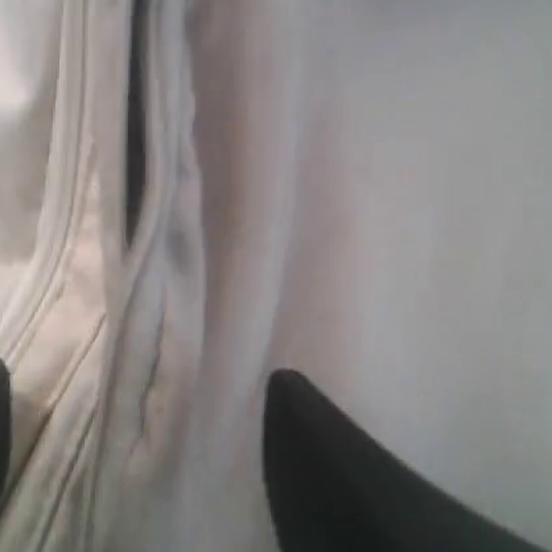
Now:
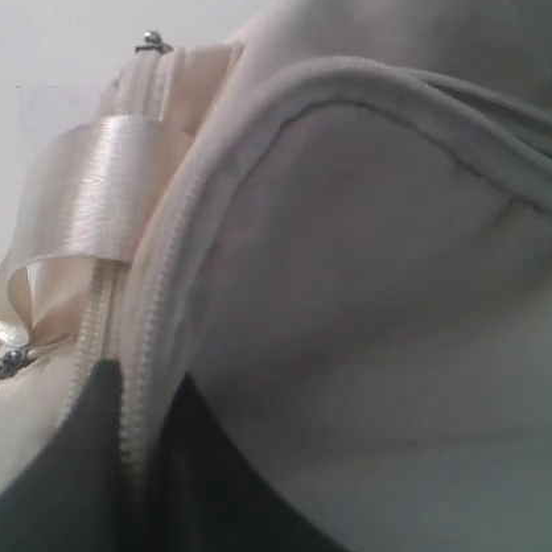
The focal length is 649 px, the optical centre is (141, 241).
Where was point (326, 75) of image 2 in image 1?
out of view
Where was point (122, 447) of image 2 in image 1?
on the gripper
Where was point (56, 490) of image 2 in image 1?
on the gripper
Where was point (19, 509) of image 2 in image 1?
on the gripper
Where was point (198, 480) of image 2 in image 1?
on the gripper
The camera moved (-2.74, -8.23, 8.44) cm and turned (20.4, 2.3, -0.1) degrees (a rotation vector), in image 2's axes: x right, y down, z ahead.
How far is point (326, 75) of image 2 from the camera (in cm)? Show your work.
In image 1: out of view, so can't triangulate
Estimated depth ≈ 14.3 cm
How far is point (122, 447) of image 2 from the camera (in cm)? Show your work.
In image 1: it moves with the camera, so can't triangulate
Estimated depth ≈ 9.0 cm
